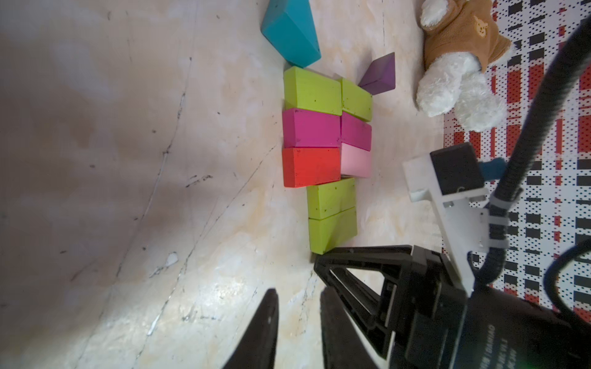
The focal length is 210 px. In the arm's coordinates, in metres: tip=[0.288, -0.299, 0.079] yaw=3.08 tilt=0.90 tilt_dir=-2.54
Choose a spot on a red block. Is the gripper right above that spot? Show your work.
Red block: at (310, 164)
Going straight down, the gripper lands at: (230, 264)
Gap right in the picture ≈ 0.060 m
Gap up in the picture ≈ 0.067 m
Picture right, in the arm's axes = (cos(yaw), sin(yaw)) = (cos(3.08), sin(3.08)) = (-0.998, 0.062)
Picture up, in the arm's axes = (-sin(yaw), cos(yaw)) = (-0.062, -0.998)
Move = gap right * picture right + gap up * picture up = 0.060 * (-0.998, 0.062) + 0.067 * (-0.062, -0.998) = (-0.064, -0.063) m
Goal = tip + move = (0.288, -0.299) + (-0.064, -0.063) = (0.224, -0.362) m
Length of the move = sqrt((-0.064)^2 + (-0.063)^2) = 0.090 m
Lined up (within 0.02 m)? 0.090 >= 0.02, so no
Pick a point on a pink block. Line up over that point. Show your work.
Pink block: at (310, 128)
Going straight down, the gripper lands at: (230, 264)
Gap right in the picture ≈ 0.059 m
Gap up in the picture ≈ 0.094 m
Picture right, in the arm's axes = (cos(yaw), sin(yaw)) = (cos(3.08), sin(3.08)) = (-0.998, 0.062)
Picture up, in the arm's axes = (-sin(yaw), cos(yaw)) = (-0.062, -0.998)
Move = gap right * picture right + gap up * picture up = 0.059 * (-0.998, 0.062) + 0.094 * (-0.062, -0.998) = (-0.065, -0.090) m
Goal = tip + move = (0.288, -0.299) + (-0.065, -0.090) = (0.223, -0.389) m
Length of the move = sqrt((-0.065)^2 + (-0.090)^2) = 0.111 m
Lined up already (within 0.02 m)? 0.111 >= 0.02, so no
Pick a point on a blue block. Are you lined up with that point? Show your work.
Blue block: at (288, 28)
Going straight down, the gripper lands at: (230, 264)
Gap right in the picture ≈ 0.026 m
Gap up in the picture ≈ 0.152 m
Picture right, in the arm's axes = (cos(yaw), sin(yaw)) = (cos(3.08), sin(3.08)) = (-0.998, 0.062)
Picture up, in the arm's axes = (-sin(yaw), cos(yaw)) = (-0.062, -0.998)
Move = gap right * picture right + gap up * picture up = 0.026 * (-0.998, 0.062) + 0.152 * (-0.062, -0.998) = (-0.035, -0.150) m
Goal = tip + move = (0.288, -0.299) + (-0.035, -0.150) = (0.253, -0.449) m
Length of the move = sqrt((-0.035)^2 + (-0.150)^2) = 0.154 m
Lined up (within 0.02 m)? 0.154 >= 0.02, so no
